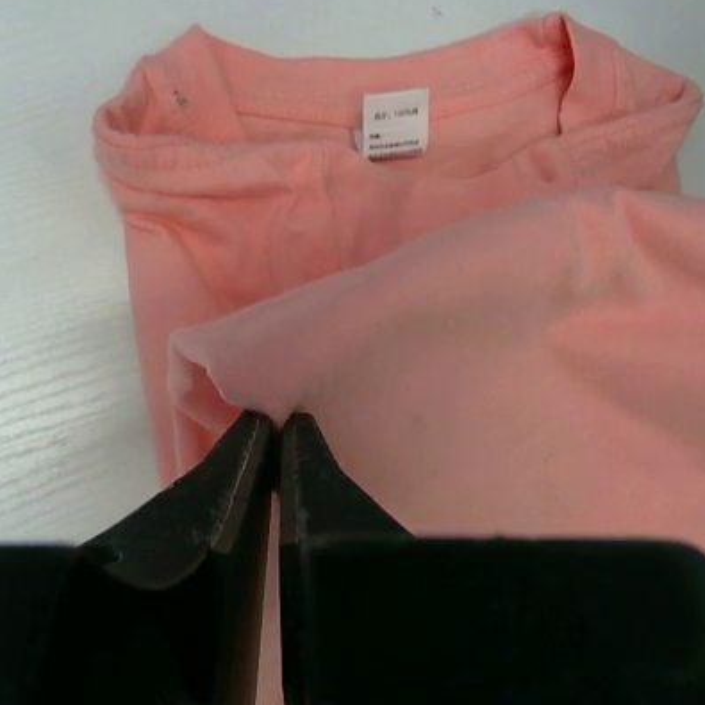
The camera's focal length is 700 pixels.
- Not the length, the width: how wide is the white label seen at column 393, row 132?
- Around 2.5 centimetres
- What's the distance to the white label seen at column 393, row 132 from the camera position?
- Around 25.2 centimetres
